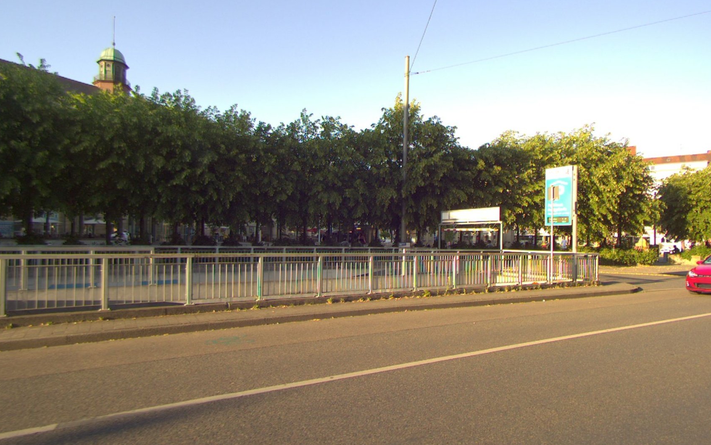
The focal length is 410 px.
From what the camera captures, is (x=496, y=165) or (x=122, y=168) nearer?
(x=122, y=168)

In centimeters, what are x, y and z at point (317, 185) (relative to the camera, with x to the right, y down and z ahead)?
(-190, -177, 2056)

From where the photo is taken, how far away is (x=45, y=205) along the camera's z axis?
1556 cm

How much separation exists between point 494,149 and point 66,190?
2115 cm

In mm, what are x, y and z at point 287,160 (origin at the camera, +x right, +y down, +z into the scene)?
(-3465, -2984, 20991)

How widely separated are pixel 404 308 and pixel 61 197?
15.3 m

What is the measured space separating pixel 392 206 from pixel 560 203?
8895 millimetres

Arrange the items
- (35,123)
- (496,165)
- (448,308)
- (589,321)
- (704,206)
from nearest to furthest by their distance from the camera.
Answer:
(589,321)
(448,308)
(35,123)
(496,165)
(704,206)

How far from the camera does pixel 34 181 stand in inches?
597

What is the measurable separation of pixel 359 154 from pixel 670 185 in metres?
24.8

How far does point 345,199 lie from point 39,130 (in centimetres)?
1307

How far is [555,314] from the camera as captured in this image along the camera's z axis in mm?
8460

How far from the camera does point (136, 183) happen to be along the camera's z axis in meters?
17.5

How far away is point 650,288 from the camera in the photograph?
1417 centimetres

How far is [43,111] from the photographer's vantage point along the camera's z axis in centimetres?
1535

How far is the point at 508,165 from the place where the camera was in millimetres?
24096

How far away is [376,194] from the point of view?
69.0 ft

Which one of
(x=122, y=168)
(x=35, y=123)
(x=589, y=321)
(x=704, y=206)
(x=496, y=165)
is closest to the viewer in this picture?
(x=589, y=321)

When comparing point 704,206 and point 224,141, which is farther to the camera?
point 704,206

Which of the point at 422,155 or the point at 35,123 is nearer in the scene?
the point at 35,123

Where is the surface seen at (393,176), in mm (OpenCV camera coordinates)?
(1947, -2307, 21565)

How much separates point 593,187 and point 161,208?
23.8 meters

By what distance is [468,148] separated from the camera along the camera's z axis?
76.6 ft
